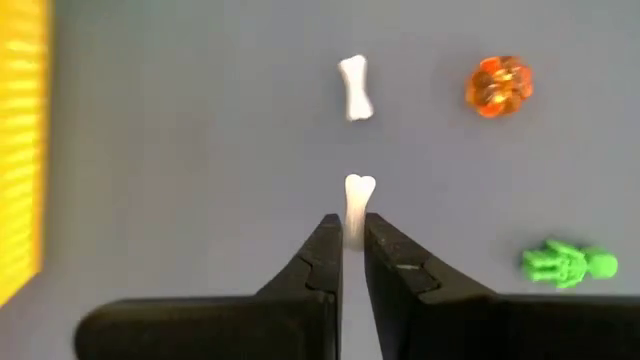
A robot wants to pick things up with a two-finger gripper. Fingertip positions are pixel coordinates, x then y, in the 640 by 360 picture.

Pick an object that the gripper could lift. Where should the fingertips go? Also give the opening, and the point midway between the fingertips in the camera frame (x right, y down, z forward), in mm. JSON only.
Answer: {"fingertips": [[497, 257], [626, 265]], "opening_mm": 59, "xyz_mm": [111, 38, 147]}

